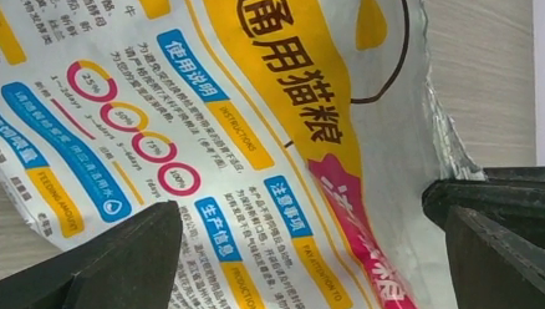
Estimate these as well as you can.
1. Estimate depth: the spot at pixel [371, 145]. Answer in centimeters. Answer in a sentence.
The range from the camera to the spot at pixel [371, 145] is 17.4 centimeters.
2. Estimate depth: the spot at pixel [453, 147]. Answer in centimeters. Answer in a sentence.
The range from the camera to the spot at pixel [453, 147] is 15.7 centimeters.
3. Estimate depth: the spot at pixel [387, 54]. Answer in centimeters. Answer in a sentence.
The range from the camera to the spot at pixel [387, 54] is 15.3 centimeters.
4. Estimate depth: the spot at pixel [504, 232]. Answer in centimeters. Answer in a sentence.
The range from the camera to the spot at pixel [504, 232] is 11.2 centimeters.
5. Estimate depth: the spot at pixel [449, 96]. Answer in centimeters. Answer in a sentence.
The range from the camera to the spot at pixel [449, 96] is 62.4 centimeters.
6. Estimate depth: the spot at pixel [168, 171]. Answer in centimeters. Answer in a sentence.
The range from the camera to the spot at pixel [168, 171] is 22.8 centimeters.
